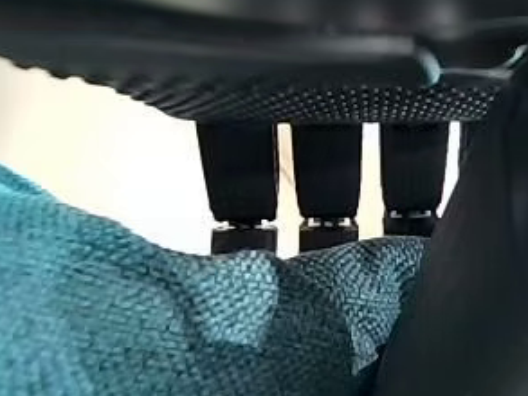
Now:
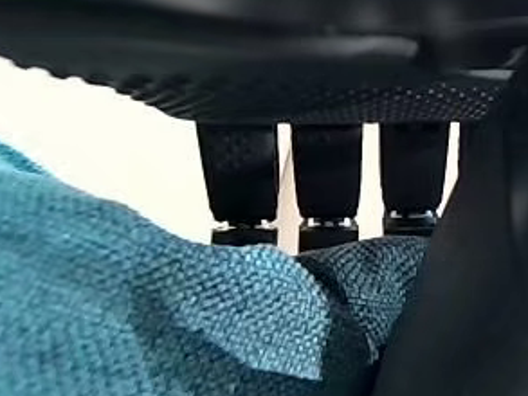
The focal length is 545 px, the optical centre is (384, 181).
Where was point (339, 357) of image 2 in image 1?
moved
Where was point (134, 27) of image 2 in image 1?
on the gripper
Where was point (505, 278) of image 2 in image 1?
on the gripper
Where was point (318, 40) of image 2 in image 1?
on the gripper
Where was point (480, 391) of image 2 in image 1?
on the gripper
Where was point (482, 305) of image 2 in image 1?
on the gripper
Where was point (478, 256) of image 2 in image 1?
on the gripper
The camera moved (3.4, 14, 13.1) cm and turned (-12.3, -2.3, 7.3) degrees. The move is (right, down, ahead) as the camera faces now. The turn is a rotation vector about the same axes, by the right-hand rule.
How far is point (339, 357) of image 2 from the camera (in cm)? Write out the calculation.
Match in image 1: it moved, so can't triangulate
Depth by eye ≈ 7.7 cm
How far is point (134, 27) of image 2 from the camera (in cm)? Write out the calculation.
Match in image 1: it moves with the camera, so can't triangulate
Depth by eye ≈ 6.2 cm
